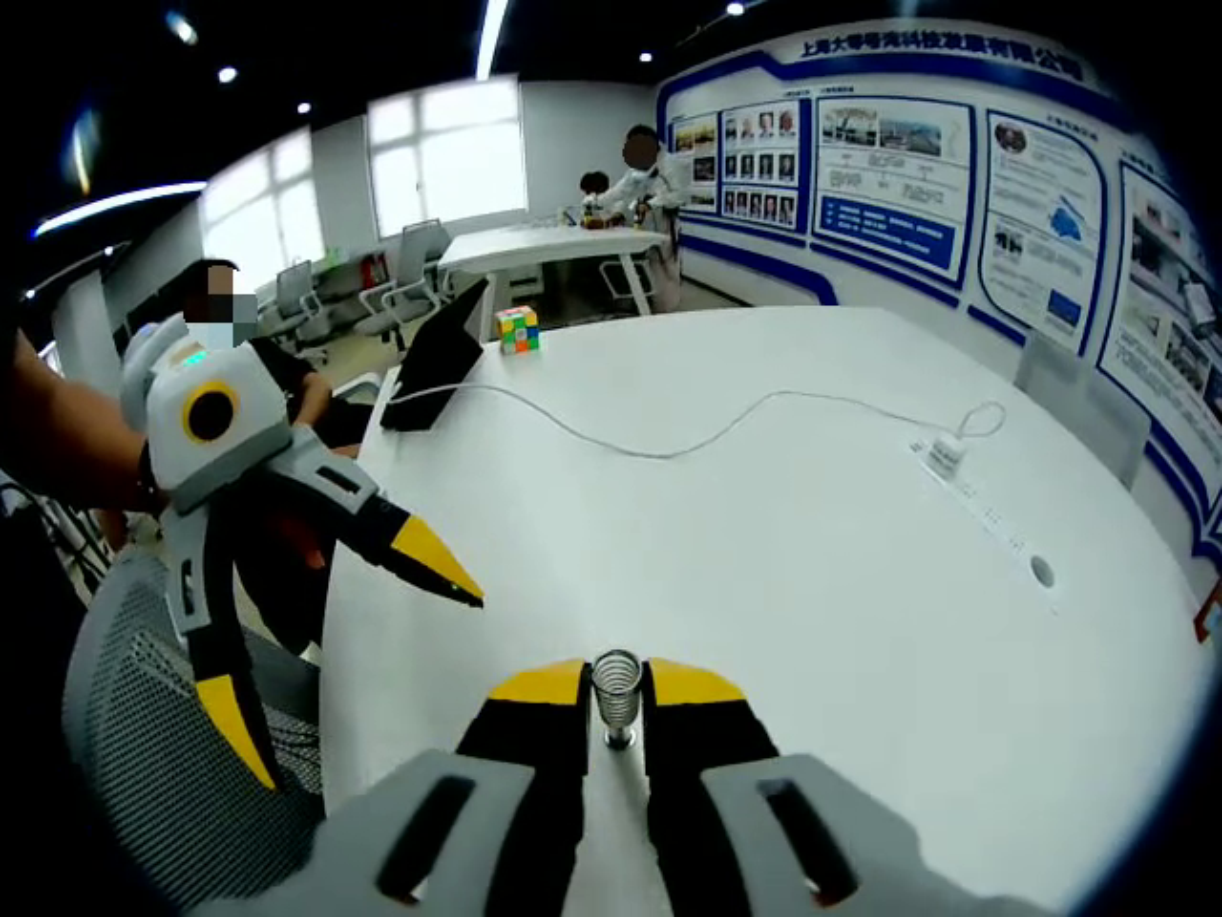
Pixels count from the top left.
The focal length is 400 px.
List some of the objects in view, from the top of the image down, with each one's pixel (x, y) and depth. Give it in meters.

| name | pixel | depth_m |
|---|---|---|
| white table | [495, 253] | 1.644 |
| gray mesh chair | [611, 272] | 2.142 |
| gray mesh chair | [409, 297] | 2.064 |
| gray mesh chair | [296, 300] | 2.428 |
| colorful puzzle cube | [518, 327] | 0.554 |
| black laptop | [443, 350] | 0.485 |
| gray mesh chair | [367, 386] | 0.946 |
| white power plug | [946, 453] | 0.312 |

